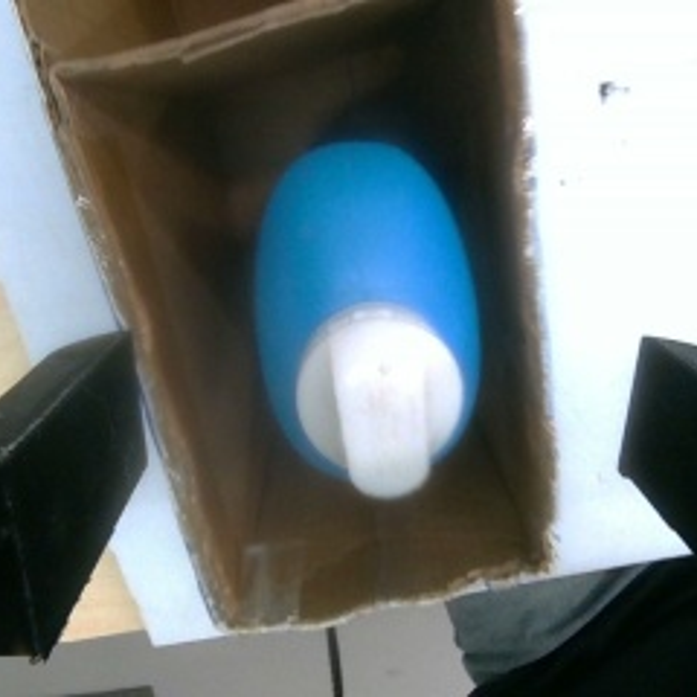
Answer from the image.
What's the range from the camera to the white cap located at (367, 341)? Close to 11.6 centimeters.
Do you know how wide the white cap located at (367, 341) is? About 3.2 centimeters.
